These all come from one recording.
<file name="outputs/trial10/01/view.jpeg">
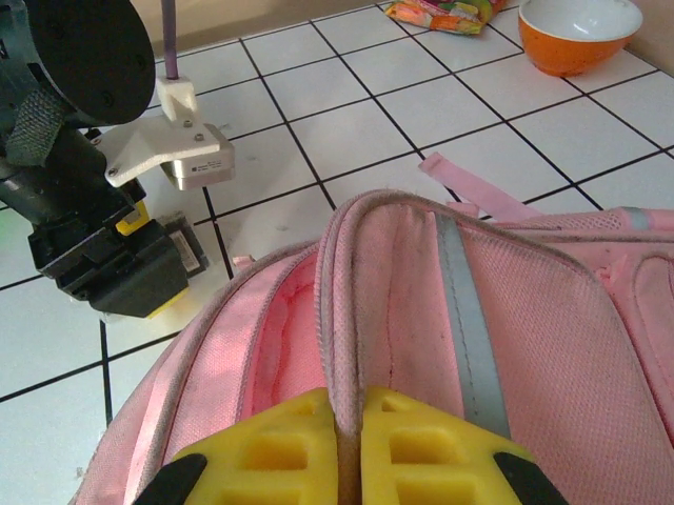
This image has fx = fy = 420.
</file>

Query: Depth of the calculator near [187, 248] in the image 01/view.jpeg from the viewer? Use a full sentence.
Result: The range from the camera to the calculator near [187, 248] in the image 01/view.jpeg is 33.4 centimeters.
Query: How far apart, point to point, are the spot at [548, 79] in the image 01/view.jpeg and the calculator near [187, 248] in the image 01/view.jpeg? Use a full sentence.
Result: The 3D distance between the spot at [548, 79] in the image 01/view.jpeg and the calculator near [187, 248] in the image 01/view.jpeg comes to 41.8 centimeters.
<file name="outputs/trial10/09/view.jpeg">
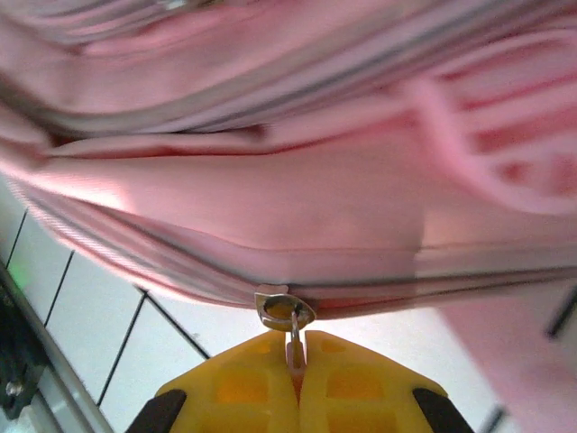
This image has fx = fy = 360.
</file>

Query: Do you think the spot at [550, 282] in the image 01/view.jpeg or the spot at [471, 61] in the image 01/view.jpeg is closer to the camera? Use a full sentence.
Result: Between the spot at [550, 282] in the image 01/view.jpeg and the spot at [471, 61] in the image 01/view.jpeg, the one that comes first in depth is the spot at [550, 282] in the image 01/view.jpeg.
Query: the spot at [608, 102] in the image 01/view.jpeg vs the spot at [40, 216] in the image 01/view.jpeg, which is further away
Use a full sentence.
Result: Of the pair the spot at [608, 102] in the image 01/view.jpeg and the spot at [40, 216] in the image 01/view.jpeg, the one farther out is the spot at [608, 102] in the image 01/view.jpeg.
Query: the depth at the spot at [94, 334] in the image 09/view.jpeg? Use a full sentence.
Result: Along the camera's viewing axis, the spot at [94, 334] in the image 09/view.jpeg is 27.3 centimeters out.
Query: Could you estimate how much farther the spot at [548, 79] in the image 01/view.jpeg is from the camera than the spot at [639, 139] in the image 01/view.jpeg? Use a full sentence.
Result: Relative to the spot at [639, 139] in the image 01/view.jpeg, the spot at [548, 79] in the image 01/view.jpeg is further back by 6.6 centimeters.
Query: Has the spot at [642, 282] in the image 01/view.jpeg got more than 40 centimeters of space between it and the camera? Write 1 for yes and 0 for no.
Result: 0
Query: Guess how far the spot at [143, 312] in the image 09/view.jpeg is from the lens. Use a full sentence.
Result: From the lens, the spot at [143, 312] in the image 09/view.jpeg is about 24.4 centimeters away.
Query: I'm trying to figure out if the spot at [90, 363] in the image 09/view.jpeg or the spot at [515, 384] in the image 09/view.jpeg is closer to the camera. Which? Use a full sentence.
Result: Comparing how far the spot at [90, 363] in the image 09/view.jpeg and the spot at [515, 384] in the image 09/view.jpeg are from the camera, the nearer is the spot at [515, 384] in the image 09/view.jpeg.
